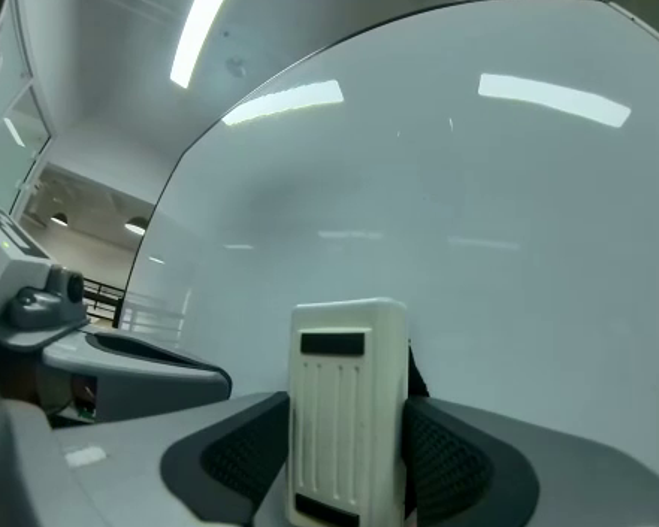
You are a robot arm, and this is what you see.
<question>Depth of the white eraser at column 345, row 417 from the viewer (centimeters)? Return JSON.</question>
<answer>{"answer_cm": 8.4}</answer>
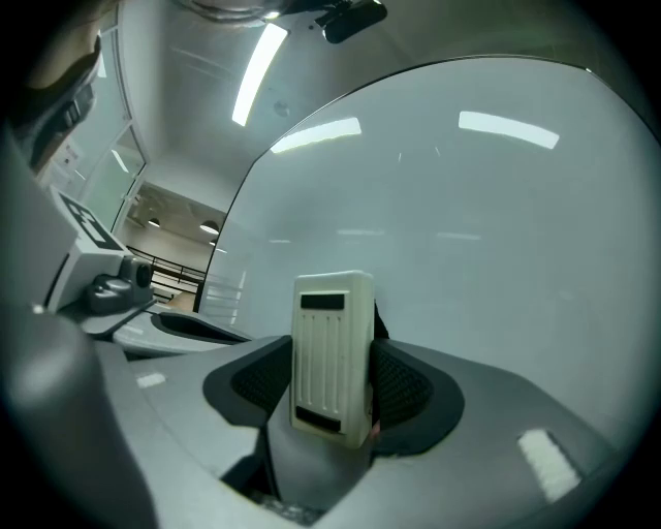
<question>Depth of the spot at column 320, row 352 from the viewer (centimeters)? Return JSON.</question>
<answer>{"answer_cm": 9.0}</answer>
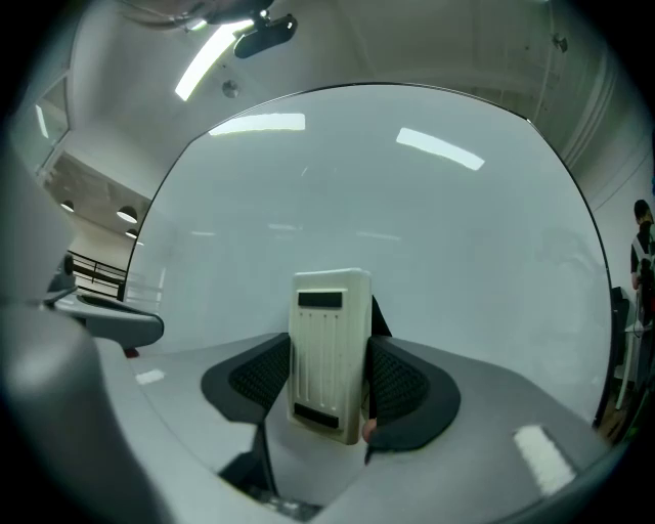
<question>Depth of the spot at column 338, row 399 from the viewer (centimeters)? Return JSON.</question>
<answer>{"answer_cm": 7.9}</answer>
